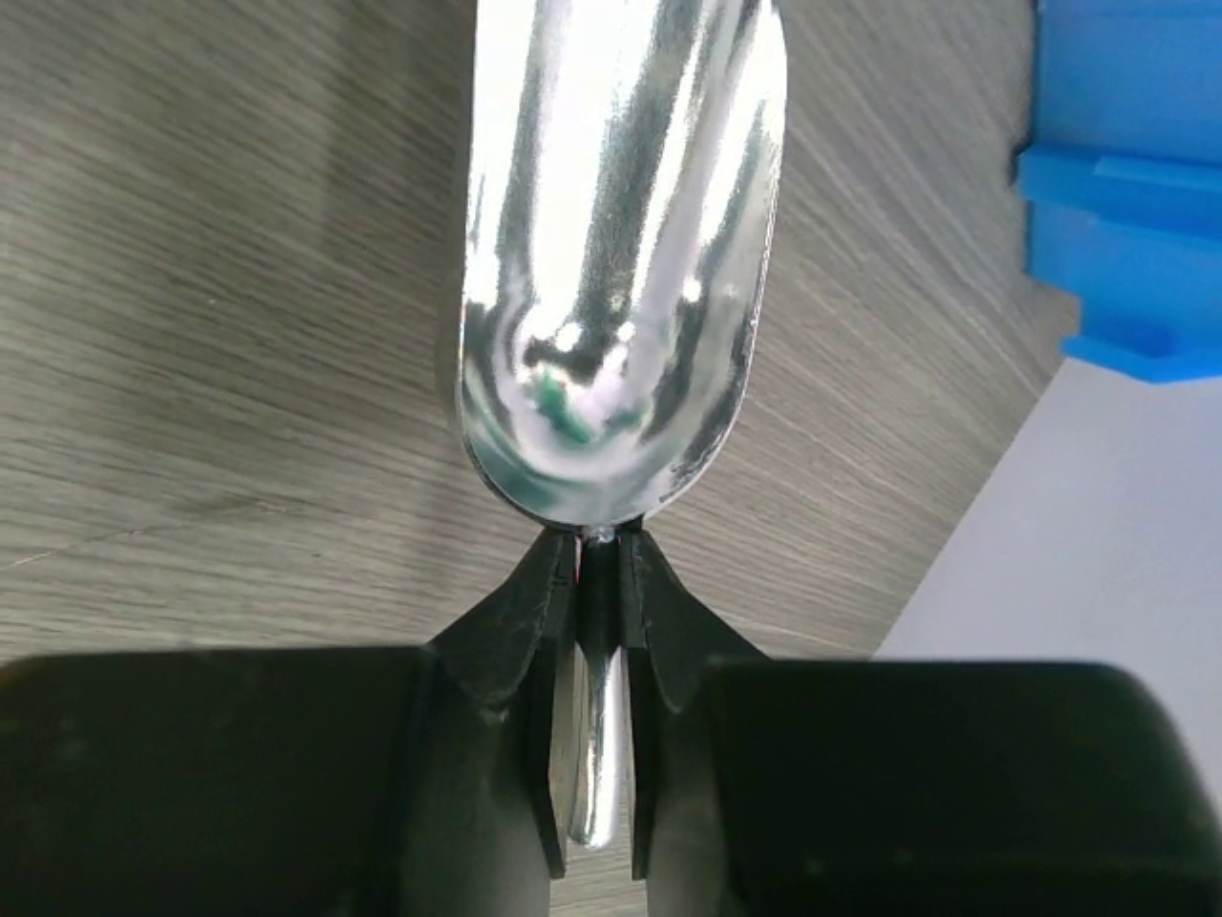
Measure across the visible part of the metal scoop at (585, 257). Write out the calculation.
Physical size ≈ 5.0 cm
Edges: (467, 245), (761, 277)
Apparent size = √((761 - 467)² + (277 - 245)²) = 296 px
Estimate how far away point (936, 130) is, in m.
0.220
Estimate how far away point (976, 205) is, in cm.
24.6
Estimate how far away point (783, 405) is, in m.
0.234
